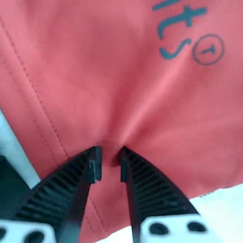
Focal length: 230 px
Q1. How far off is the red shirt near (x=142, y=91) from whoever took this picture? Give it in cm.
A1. 10.3 cm

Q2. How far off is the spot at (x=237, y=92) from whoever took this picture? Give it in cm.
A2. 11.6 cm

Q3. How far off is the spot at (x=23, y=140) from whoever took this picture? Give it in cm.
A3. 11.0 cm

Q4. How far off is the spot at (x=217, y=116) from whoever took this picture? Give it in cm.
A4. 11.8 cm

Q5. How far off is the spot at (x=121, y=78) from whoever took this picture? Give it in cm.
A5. 10.3 cm

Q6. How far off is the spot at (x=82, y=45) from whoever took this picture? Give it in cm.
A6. 9.8 cm

